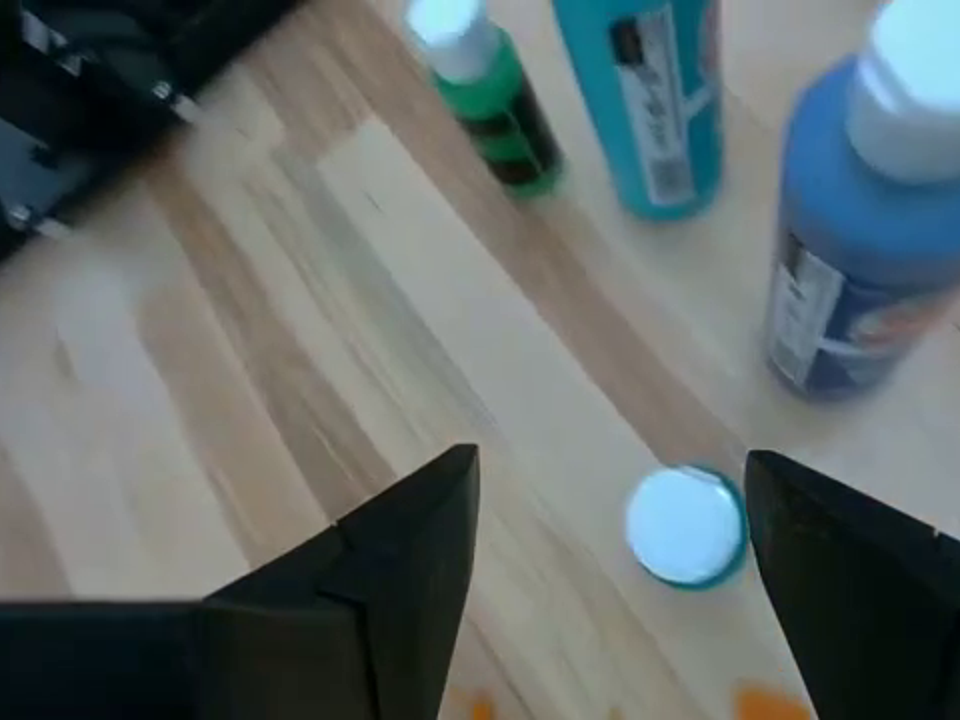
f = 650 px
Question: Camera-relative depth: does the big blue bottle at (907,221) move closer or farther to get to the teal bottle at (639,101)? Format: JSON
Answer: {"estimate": "farther"}

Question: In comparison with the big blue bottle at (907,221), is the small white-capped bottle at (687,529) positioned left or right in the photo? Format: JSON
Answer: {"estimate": "left"}

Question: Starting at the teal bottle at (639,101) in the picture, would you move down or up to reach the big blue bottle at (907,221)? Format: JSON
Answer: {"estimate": "down"}

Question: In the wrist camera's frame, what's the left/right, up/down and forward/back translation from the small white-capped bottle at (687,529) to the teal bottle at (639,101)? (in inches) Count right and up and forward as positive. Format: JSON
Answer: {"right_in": -0.2, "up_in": 4.9, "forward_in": 2.0}

